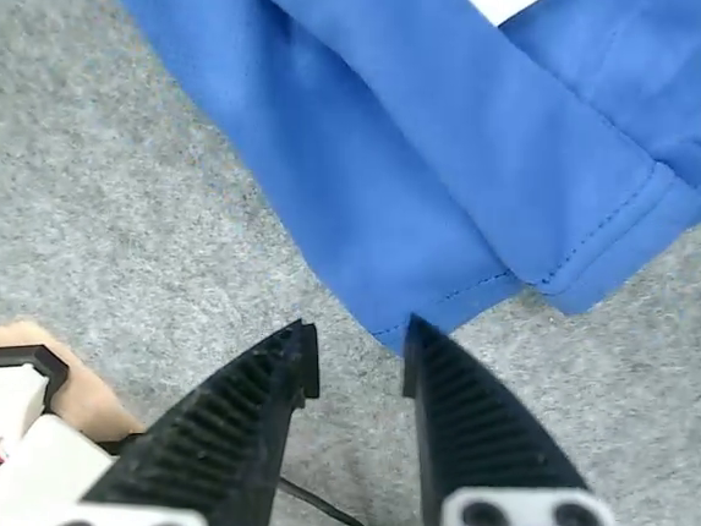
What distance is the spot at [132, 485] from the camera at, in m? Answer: 0.082 m
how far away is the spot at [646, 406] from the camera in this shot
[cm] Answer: 20.0 cm
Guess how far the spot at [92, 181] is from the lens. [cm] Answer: 17.4 cm
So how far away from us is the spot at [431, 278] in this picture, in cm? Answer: 16.9 cm
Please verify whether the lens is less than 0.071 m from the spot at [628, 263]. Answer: No
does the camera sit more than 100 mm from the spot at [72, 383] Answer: Yes
